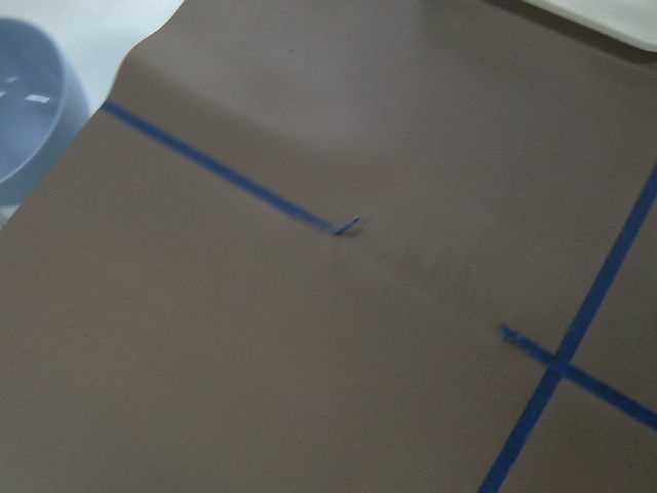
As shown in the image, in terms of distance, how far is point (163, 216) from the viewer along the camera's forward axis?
362mm

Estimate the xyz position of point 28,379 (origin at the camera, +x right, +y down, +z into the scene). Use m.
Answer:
(-0.218, 0.094, 0.344)

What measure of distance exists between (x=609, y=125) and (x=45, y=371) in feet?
1.45

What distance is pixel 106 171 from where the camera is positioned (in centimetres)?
37.9

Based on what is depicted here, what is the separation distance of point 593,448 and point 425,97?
0.26 meters

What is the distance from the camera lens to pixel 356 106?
1.206ft

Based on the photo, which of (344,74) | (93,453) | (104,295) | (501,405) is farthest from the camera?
(344,74)

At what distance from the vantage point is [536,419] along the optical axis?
11.71 inches

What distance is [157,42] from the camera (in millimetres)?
406

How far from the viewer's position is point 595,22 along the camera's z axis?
36.5 centimetres

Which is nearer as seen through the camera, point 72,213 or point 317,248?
point 317,248

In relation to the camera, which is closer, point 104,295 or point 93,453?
point 93,453

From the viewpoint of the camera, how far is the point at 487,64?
36.4cm

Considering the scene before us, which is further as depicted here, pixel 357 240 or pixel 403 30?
pixel 403 30

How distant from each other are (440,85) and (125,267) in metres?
0.27

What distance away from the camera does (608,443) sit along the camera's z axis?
11.37 inches

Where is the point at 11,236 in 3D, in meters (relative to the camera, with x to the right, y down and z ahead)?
(-0.250, -0.010, 0.375)

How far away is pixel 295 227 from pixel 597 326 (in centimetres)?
21.2

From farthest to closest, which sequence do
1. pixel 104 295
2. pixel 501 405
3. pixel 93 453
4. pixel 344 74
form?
pixel 344 74 → pixel 104 295 → pixel 93 453 → pixel 501 405

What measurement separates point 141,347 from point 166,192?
117 millimetres

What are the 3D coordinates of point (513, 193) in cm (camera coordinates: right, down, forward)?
(13.0, -3.9, 33.5)

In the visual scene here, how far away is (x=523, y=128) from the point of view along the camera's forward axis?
34.7cm

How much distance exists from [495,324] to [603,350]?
68mm
